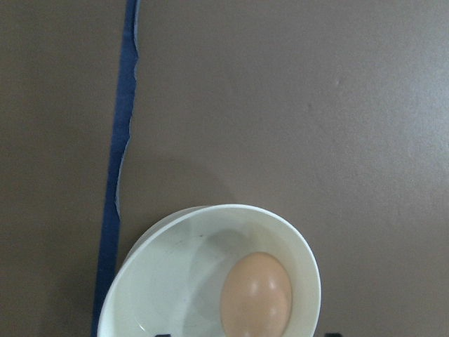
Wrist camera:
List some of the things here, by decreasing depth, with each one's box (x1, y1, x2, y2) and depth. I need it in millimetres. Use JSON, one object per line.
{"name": "white bowl", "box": [98, 204, 321, 337], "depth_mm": 200}
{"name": "blue tape strip", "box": [91, 0, 140, 337], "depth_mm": 185}

